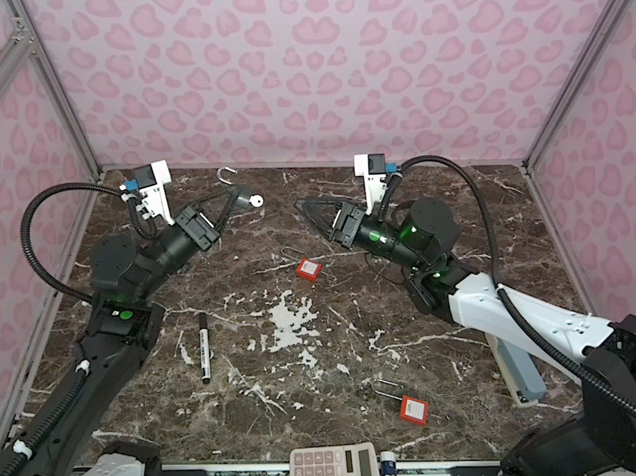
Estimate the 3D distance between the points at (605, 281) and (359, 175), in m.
0.704
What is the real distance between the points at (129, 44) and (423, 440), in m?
0.981
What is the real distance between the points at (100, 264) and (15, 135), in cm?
57.4
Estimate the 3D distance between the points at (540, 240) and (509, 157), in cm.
28.7
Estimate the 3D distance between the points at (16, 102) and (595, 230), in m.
1.286
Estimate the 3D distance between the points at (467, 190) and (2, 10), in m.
1.109
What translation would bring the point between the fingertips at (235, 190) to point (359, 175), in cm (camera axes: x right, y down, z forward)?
18.3, -2.2, 0.5
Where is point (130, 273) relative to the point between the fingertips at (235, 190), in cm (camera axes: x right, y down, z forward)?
-10.9, 10.3, -13.6
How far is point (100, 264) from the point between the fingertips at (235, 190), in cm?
21.9
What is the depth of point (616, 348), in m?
0.482
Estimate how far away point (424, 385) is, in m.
0.862
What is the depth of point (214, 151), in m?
1.237
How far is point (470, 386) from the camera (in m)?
0.862
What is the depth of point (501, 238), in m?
1.082
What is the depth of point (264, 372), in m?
0.880
